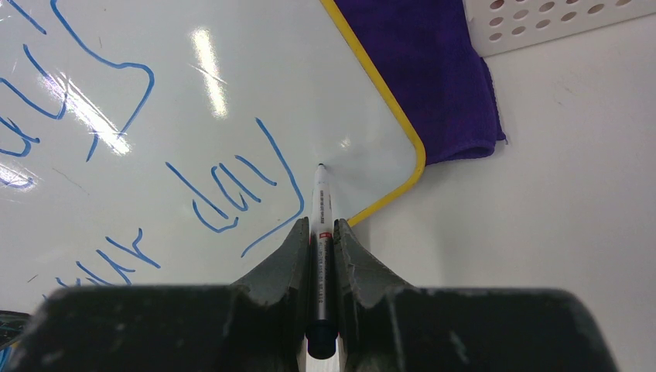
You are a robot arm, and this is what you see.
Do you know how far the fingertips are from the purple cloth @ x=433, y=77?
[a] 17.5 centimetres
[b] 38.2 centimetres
a
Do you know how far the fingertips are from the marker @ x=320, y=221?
1.1 centimetres
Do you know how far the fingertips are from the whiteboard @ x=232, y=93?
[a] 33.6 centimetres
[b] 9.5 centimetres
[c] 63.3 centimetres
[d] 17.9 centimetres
b
